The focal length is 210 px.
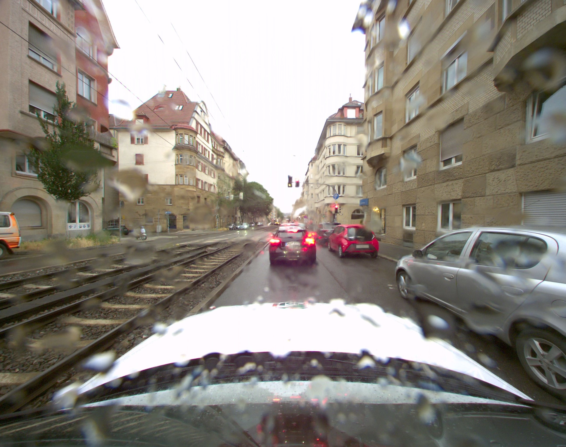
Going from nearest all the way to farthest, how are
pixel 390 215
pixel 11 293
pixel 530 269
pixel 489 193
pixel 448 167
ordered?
pixel 530 269 → pixel 11 293 → pixel 489 193 → pixel 448 167 → pixel 390 215

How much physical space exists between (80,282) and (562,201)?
12436 mm

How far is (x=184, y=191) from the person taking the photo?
34.1 meters

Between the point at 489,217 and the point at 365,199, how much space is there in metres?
11.1

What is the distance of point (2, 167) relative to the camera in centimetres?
1202

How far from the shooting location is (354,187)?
3431 cm

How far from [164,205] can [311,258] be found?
95.4 feet

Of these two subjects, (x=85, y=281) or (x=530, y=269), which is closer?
(x=530, y=269)

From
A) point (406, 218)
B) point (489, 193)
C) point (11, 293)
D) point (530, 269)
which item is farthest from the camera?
point (406, 218)

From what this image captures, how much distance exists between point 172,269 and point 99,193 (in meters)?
17.0

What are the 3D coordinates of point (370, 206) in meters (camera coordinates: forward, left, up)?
(17.42, -6.91, 1.32)

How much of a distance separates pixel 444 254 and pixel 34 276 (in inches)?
406

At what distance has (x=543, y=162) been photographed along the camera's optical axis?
18.4 feet

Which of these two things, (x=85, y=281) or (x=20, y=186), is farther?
(x=20, y=186)

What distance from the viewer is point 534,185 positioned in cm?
584

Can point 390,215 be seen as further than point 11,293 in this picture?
Yes

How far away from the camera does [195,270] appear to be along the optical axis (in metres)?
7.49

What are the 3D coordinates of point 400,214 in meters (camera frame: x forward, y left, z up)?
(12.78, -6.85, 0.45)

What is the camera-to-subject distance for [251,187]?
188ft

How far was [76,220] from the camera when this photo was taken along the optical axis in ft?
54.1

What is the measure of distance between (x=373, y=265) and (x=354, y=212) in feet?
104

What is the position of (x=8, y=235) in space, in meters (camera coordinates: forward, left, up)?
(8.79, 11.55, -0.56)

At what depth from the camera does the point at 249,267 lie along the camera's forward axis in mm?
7488
